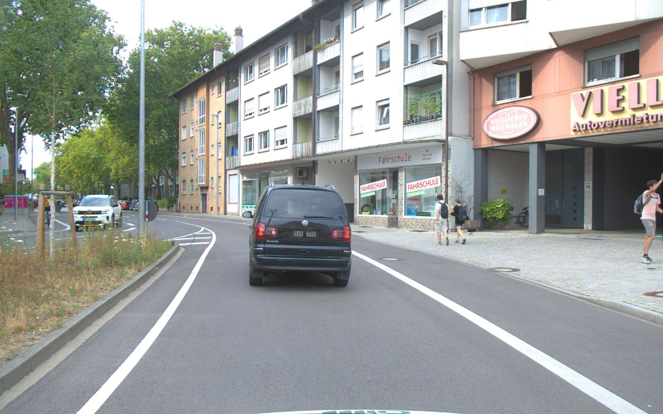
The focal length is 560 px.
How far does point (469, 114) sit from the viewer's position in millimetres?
25480

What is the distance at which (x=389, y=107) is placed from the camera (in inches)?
1211

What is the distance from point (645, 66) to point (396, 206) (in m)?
13.9

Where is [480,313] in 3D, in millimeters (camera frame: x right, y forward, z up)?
(2017, 7846, -1476)

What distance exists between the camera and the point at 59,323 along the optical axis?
572 cm

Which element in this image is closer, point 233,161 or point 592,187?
point 592,187

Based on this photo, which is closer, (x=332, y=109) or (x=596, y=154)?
(x=596, y=154)

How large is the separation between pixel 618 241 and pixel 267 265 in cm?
1405

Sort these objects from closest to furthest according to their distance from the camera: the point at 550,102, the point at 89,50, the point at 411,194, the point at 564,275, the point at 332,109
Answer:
the point at 89,50, the point at 564,275, the point at 550,102, the point at 411,194, the point at 332,109

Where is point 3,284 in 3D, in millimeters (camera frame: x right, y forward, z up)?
(-4195, 7018, -976)

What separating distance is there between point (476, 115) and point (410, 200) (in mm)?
5078

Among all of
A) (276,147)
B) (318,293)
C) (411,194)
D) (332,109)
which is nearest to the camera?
(318,293)

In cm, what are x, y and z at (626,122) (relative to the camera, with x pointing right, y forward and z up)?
(987, 1901, 263)

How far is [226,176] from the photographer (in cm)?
5002

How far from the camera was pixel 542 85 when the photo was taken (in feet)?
72.6

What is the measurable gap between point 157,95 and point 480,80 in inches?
2075

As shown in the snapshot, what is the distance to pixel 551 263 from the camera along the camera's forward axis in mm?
13807

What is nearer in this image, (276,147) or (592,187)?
(592,187)

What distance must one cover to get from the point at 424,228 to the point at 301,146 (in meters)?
13.9

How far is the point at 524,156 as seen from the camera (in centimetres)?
2710

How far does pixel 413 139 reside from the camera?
25372 millimetres

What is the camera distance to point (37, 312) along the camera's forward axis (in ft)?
19.6

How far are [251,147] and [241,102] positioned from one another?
4.05 m
